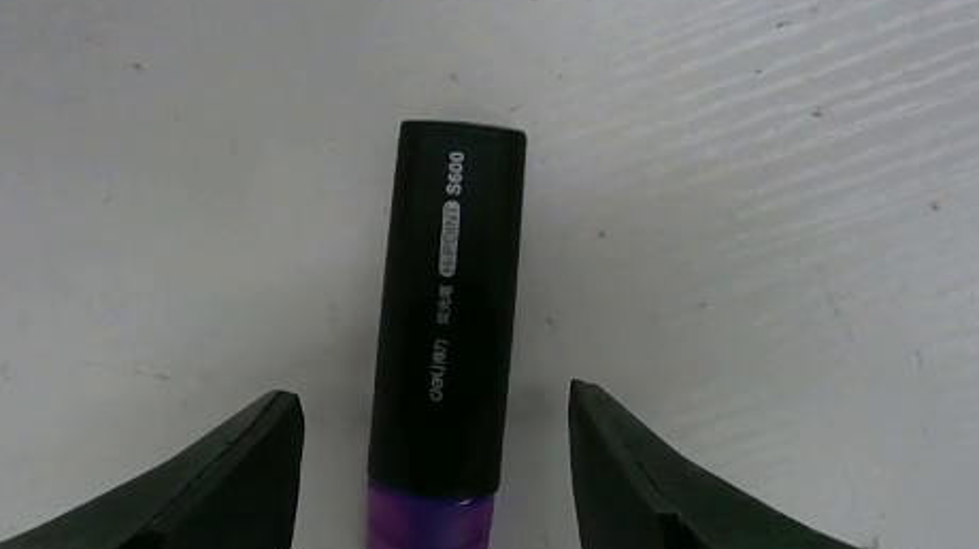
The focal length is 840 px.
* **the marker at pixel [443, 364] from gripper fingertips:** 16mm.
